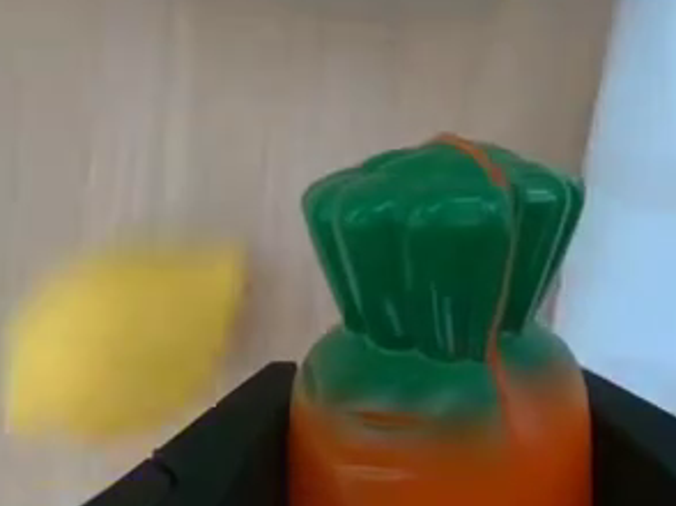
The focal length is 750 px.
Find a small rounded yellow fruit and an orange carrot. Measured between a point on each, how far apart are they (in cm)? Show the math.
Small rounded yellow fruit: at (123, 341), depth ≈ 16.2 cm
Orange carrot: at (438, 477), depth ≈ 7.7 cm
Gap in the image plane ≈ 6.1 cm
Depth gap = 16.2 - 7.7 = 8.5 cm
Straight-line distance = √(gap in the image plane² + depth gap²) = √(6.1² + 8.5²) = 10.5 cm
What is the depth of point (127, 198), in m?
0.20
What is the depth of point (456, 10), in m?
0.19
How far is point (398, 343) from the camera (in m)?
0.08
